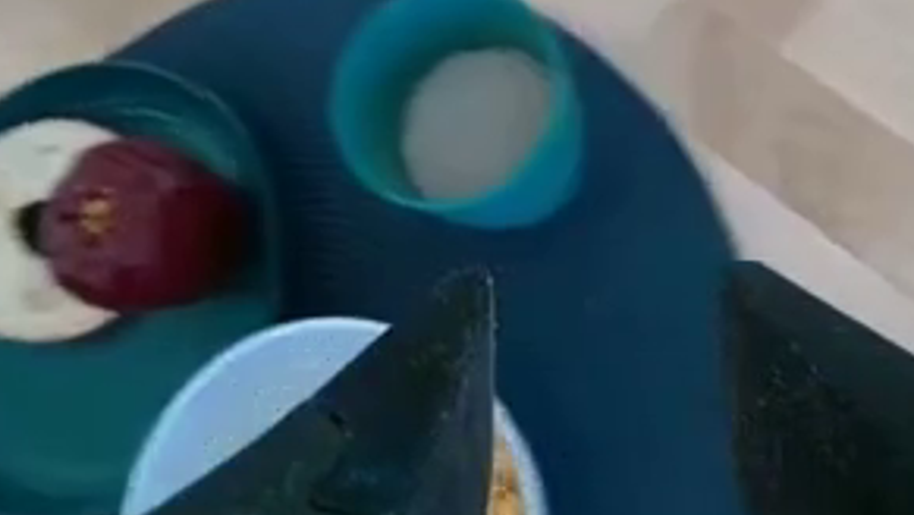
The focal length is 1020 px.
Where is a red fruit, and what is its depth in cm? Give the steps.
Location: (146, 215)
Edge pixels: (60, 183), (224, 281)
Apparent span = sqrt((224 - 60)^2 + (281 - 183)^2) = 191 px
Physical span: about 7.7 cm
Distance = focal length * physical span / apparent span = 1020 * 7.7 / 191 = 41.1 cm
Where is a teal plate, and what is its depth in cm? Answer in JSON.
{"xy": [26, 416], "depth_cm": 45.8}
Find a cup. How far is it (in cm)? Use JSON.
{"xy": [453, 17], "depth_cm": 36.3}
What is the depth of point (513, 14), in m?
0.349
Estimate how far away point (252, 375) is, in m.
0.370
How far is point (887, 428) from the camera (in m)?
0.069
